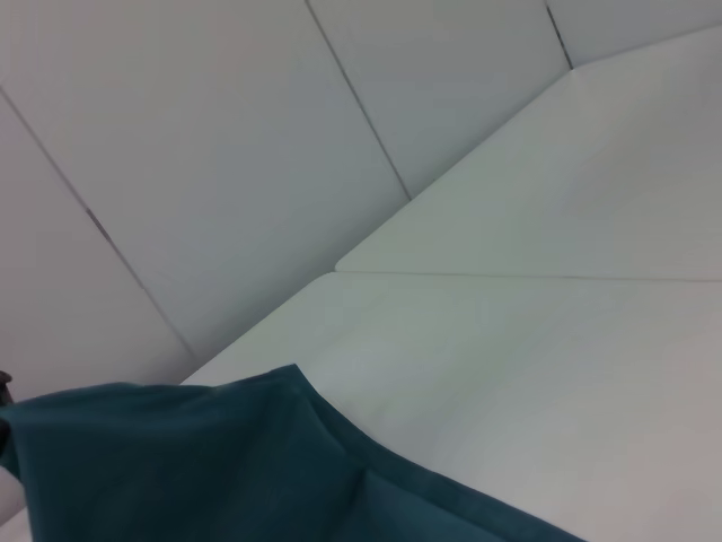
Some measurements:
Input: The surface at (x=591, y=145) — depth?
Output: roughly 82 centimetres
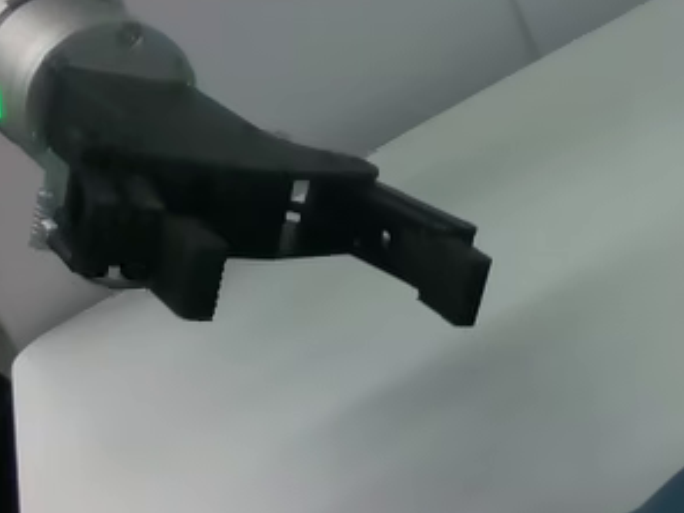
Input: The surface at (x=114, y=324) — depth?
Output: roughly 85 centimetres
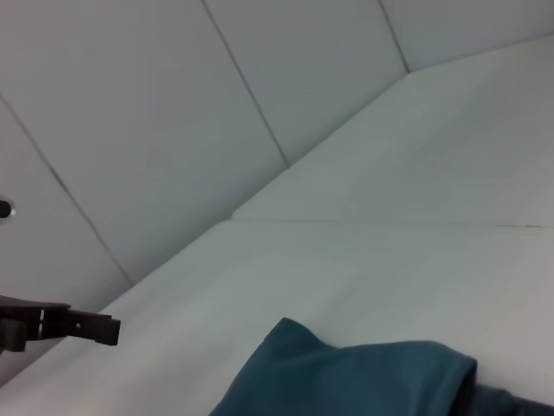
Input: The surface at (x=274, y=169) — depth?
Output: roughly 114 centimetres
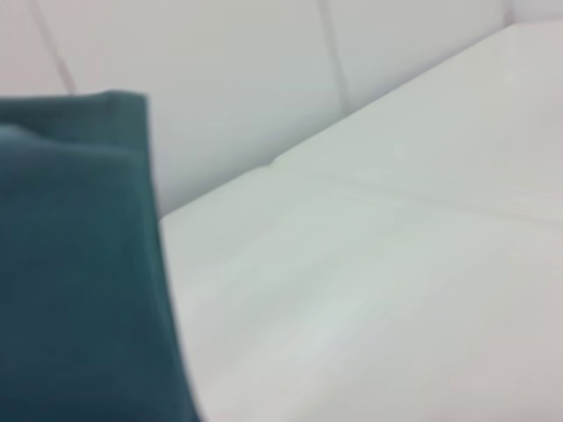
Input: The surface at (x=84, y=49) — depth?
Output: roughly 70 centimetres
